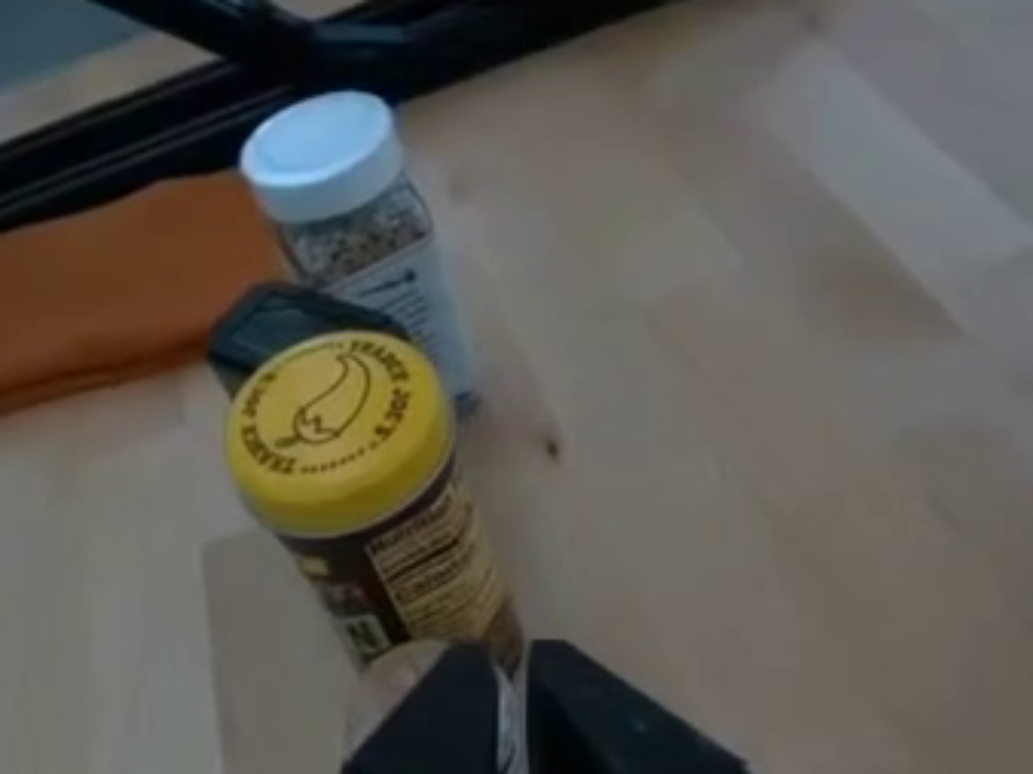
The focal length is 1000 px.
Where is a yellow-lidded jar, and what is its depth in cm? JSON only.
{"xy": [337, 417], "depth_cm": 20.5}
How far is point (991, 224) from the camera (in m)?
0.34
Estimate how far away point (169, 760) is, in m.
0.30
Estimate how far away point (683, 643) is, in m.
0.28
